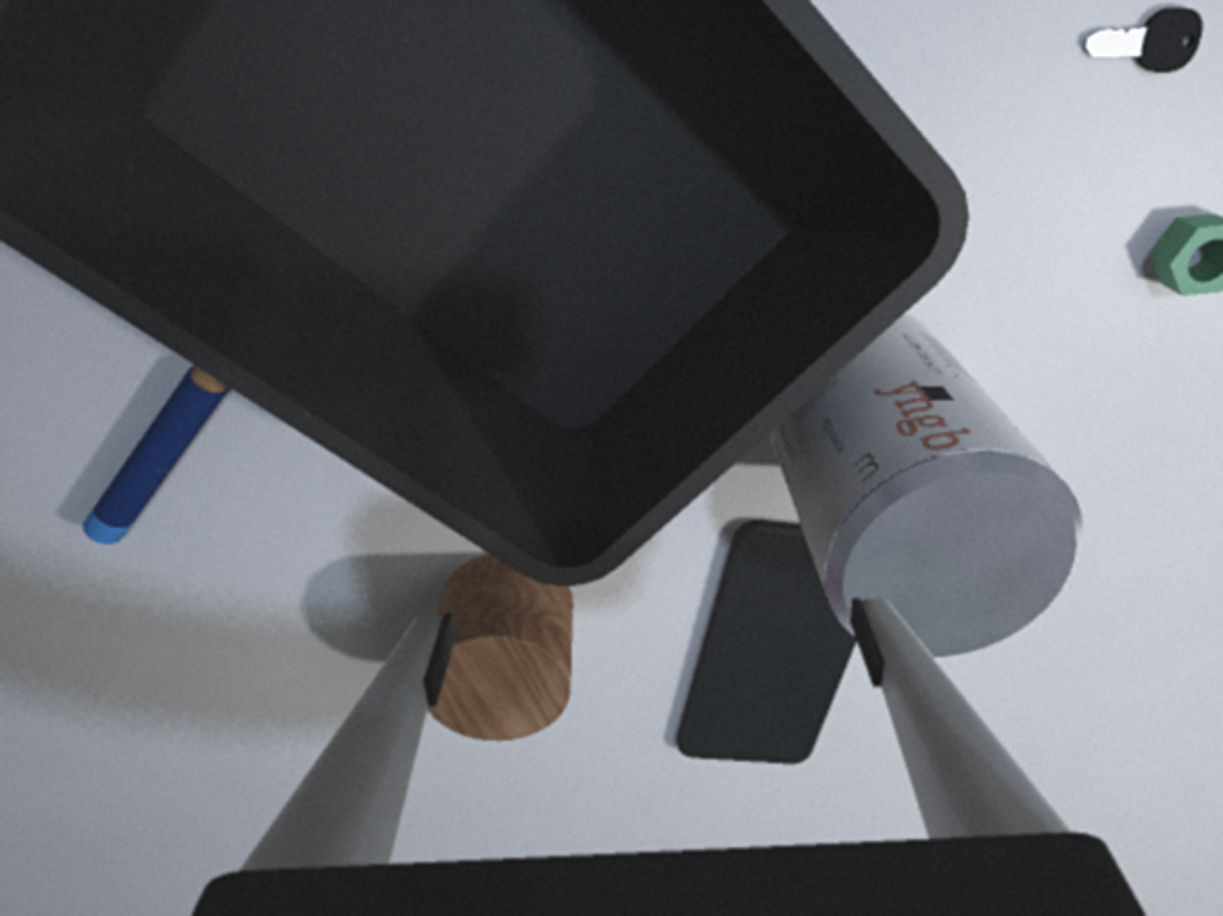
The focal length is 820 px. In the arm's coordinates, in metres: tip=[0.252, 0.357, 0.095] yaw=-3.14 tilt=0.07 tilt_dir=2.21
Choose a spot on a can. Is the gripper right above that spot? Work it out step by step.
Can: at (927, 497)
Spot straight below the gripper: (626, 311)
Error right in the image ~ 0.075 m
Error up in the image ~ -0.012 m
Image right, in the arm's axes = (cos(yaw), sin(yaw)) = (cos(-3.14), sin(-3.14)) = (-1.000, -0.002)
Image up, in the arm's axes = (-sin(yaw), cos(yaw)) = (0.002, -1.000)
Move = error right * image right + error up * image up = 0.075 * (-1.000, -0.002) + (-0.012) * (0.002, -1.000) = (-0.075, 0.012) m
Goal = tip + move = (0.252, 0.357) + (-0.075, 0.012) = (0.177, 0.369) m
Length of the move = sqrt((-0.075)**2 + 0.012**2) = 0.076 m
Lined up (within 0.02 m)? 0.076 >= 0.02, so no
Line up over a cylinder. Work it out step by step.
Cylinder: at (504, 652)
Spot straight below the gripper: (626, 311)
Error right in the image ~ -0.052 m
Error up in the image ~ -0.116 m
Image right, in the arm's axes = (cos(yaw), sin(yaw)) = (cos(-3.14), sin(-3.14)) = (-1.000, -0.002)
Image up, in the arm's axes = (-sin(yaw), cos(yaw)) = (0.002, -1.000)
Move = error right * image right + error up * image up = -0.052 * (-1.000, -0.002) + (-0.116) * (0.002, -1.000) = (0.052, 0.116) m
Goal = tip + move = (0.252, 0.357) + (0.052, 0.116) = (0.304, 0.473) m
Length of the move = sqrt(0.052**2 + 0.116**2) = 0.127 m
Lined up before moving (within 0.02 m)? 0.127 >= 0.02, so no
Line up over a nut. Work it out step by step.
Nut: at (1213, 261)
Spot straight below the gripper: (626, 311)
Error right in the image ~ 0.217 m
Error up in the image ~ 0.012 m
Image right, in the arm's axes = (cos(yaw), sin(yaw)) = (cos(-3.14), sin(-3.14)) = (-1.000, -0.002)
Image up, in the arm's axes = (-sin(yaw), cos(yaw)) = (0.002, -1.000)
Move = error right * image right + error up * image up = 0.217 * (-1.000, -0.002) + 0.012 * (0.002, -1.000) = (-0.217, -0.012) m
Goal = tip + move = (0.252, 0.357) + (-0.217, -0.012) = (0.035, 0.345) m
Length of the move = sqrt((-0.217)**2 + (-0.012)**2) = 0.217 m
Lined up before moving (within 0.02 m)? 0.217 >= 0.02, so no
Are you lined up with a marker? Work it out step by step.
Marker: at (155, 455)
Spot straight below the gripper: (626, 311)
Error right in the image ~ -0.173 m
Error up in the image ~ -0.044 m
Image right, in the arm's axes = (cos(yaw), sin(yaw)) = (cos(-3.14), sin(-3.14)) = (-1.000, -0.002)
Image up, in the arm's axes = (-sin(yaw), cos(yaw)) = (0.002, -1.000)
Move = error right * image right + error up * image up = -0.173 * (-1.000, -0.002) + (-0.044) * (0.002, -1.000) = (0.173, 0.044) m
Goal = tip + move = (0.252, 0.357) + (0.173, 0.044) = (0.425, 0.401) m
Length of the move = sqrt(0.173**2 + 0.044**2) = 0.179 m
Lined up (within 0.02 m)? 0.179 >= 0.02, so no
